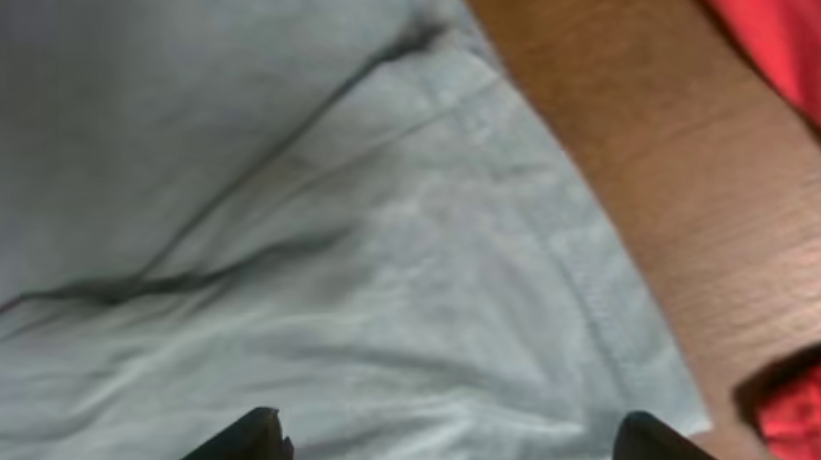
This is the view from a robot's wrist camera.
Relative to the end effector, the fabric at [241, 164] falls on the left.
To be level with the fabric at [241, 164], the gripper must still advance 4.4 inches.
